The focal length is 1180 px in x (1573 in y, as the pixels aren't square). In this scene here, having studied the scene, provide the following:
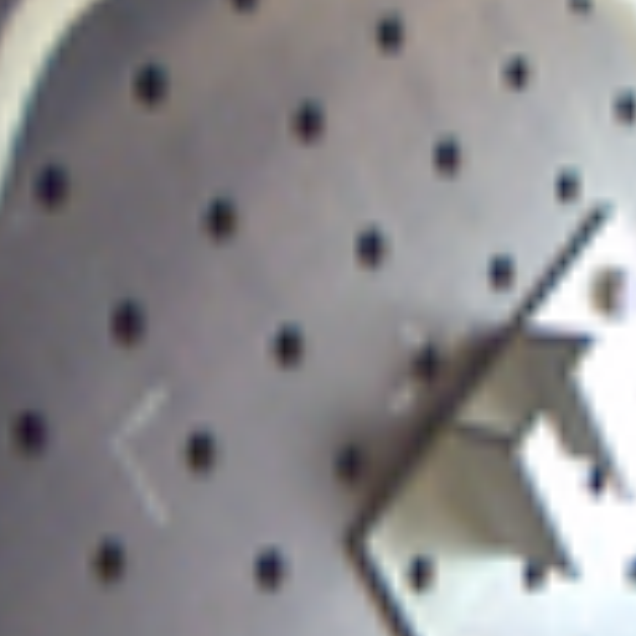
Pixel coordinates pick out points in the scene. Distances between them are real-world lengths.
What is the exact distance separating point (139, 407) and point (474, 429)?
0.073 m

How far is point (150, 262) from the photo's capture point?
0.224m

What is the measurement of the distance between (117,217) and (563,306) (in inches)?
4.20

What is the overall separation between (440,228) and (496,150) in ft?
0.065

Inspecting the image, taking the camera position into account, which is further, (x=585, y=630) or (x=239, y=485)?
(x=585, y=630)

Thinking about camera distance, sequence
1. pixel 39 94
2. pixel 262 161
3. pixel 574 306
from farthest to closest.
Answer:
pixel 574 306 > pixel 262 161 > pixel 39 94

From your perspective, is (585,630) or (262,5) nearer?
(262,5)

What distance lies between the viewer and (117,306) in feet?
0.747

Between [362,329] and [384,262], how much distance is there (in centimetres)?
1.2

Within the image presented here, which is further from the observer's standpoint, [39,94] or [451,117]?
[451,117]

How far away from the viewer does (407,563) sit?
0.251 metres

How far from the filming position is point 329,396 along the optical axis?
0.803 feet

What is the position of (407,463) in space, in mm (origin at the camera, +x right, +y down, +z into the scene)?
(19, 24, 255)

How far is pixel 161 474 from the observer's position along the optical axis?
0.228 meters

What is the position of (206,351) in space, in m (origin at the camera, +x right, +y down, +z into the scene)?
(-0.022, 0.005, 0.231)

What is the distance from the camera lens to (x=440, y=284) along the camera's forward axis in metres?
0.256

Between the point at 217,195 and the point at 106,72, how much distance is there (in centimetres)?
2.9

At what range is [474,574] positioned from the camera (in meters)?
0.259

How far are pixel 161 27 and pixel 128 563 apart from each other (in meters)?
0.078

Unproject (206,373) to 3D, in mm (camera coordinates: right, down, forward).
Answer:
(-22, 8, 231)

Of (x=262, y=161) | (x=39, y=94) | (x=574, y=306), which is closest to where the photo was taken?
(x=39, y=94)

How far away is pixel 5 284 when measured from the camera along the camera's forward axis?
0.691ft

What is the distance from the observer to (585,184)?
0.274m
